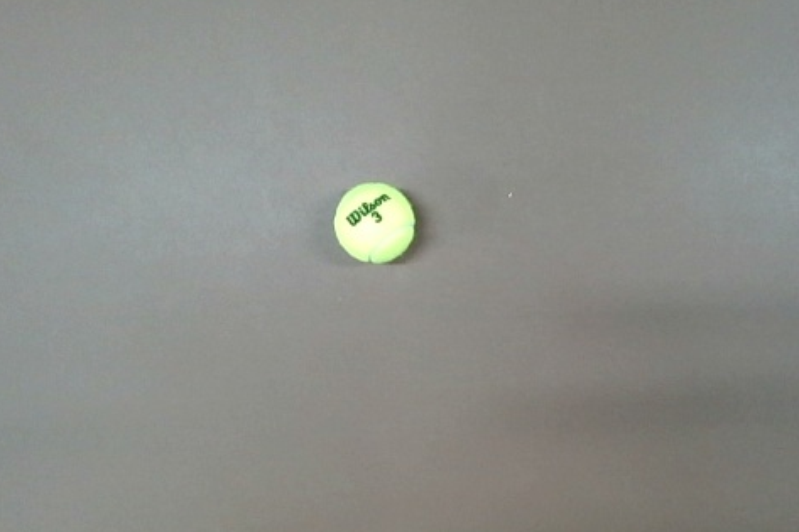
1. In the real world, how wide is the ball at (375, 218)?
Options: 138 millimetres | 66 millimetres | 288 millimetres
66 millimetres
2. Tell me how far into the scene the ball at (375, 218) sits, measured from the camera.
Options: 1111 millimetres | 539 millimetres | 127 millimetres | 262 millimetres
539 millimetres
